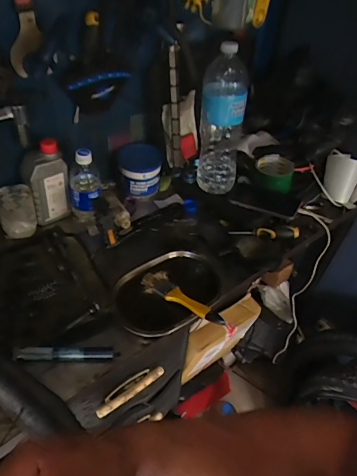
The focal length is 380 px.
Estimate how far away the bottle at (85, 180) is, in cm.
80.1
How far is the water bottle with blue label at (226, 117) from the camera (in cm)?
80.6
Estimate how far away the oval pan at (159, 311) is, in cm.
72.3
